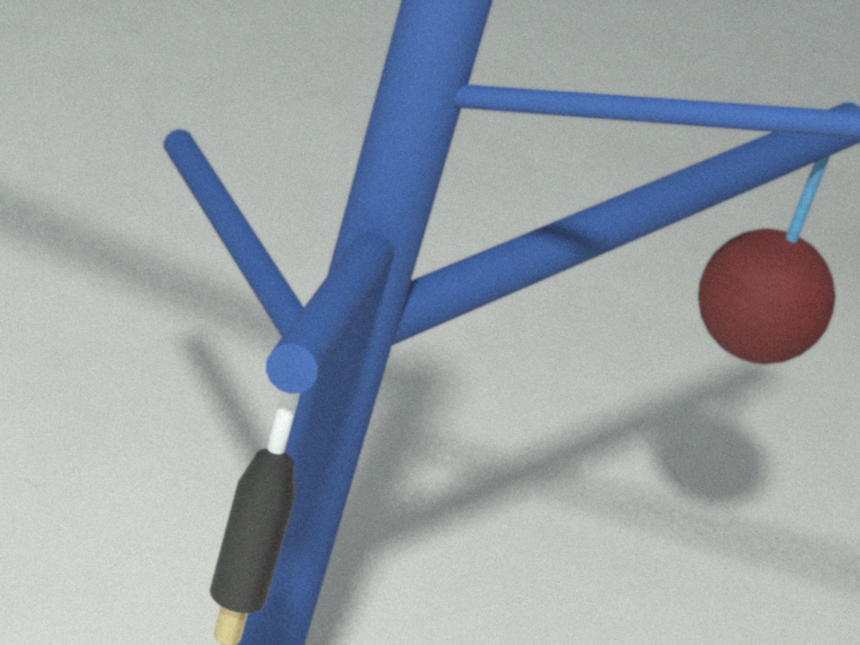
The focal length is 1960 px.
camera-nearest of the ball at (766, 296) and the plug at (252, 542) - the plug
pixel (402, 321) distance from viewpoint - 18 inches
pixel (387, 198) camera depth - 17 inches
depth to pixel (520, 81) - 45 inches
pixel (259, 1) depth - 45 inches
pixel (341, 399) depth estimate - 18 inches
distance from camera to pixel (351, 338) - 17 inches
